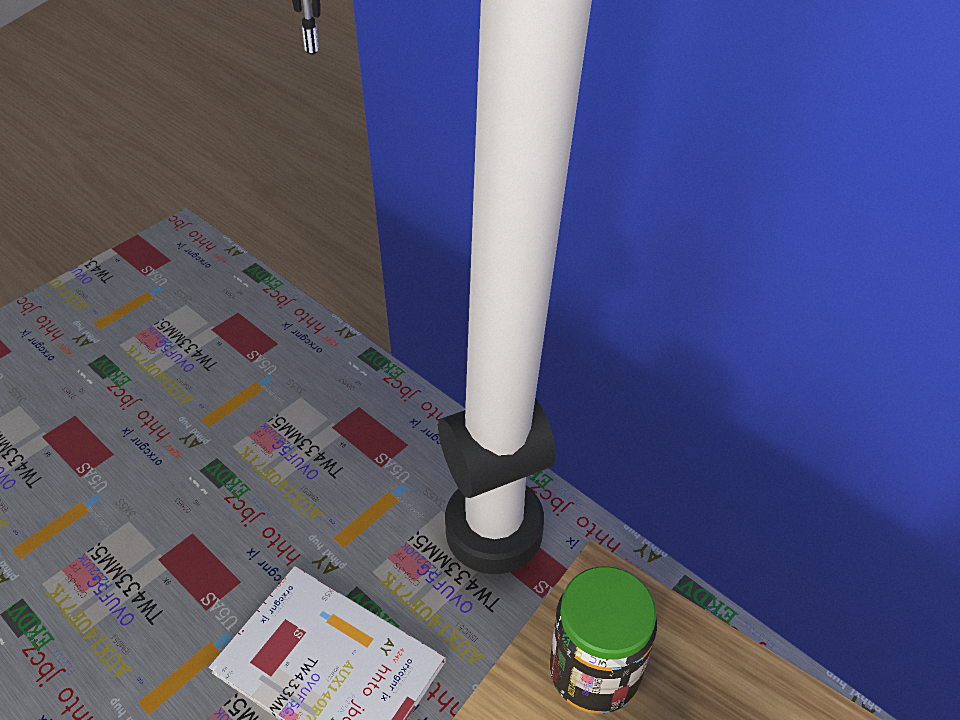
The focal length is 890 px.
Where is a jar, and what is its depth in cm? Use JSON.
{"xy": [602, 639], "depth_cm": 69.6}
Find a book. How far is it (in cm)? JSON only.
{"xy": [325, 658], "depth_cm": 79.9}
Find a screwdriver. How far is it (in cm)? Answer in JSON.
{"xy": [309, 30], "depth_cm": 95.4}
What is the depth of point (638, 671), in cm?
73.0
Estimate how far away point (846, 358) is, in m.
1.043
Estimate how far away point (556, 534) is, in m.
0.899
